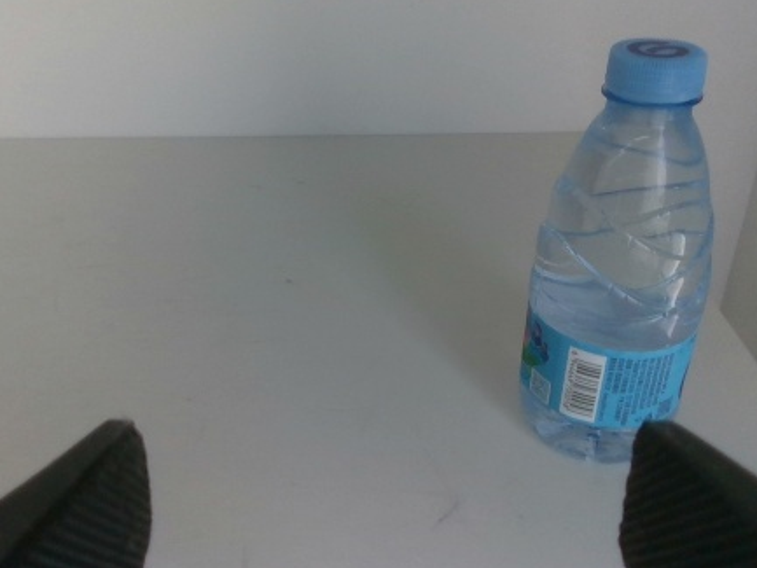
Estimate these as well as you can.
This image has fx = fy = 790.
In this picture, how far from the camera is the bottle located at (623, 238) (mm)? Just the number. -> 271
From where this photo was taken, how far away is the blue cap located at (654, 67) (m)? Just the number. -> 0.247
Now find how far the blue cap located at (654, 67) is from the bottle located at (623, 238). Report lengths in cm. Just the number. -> 5.8
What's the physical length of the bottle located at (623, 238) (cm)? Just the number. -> 16.2
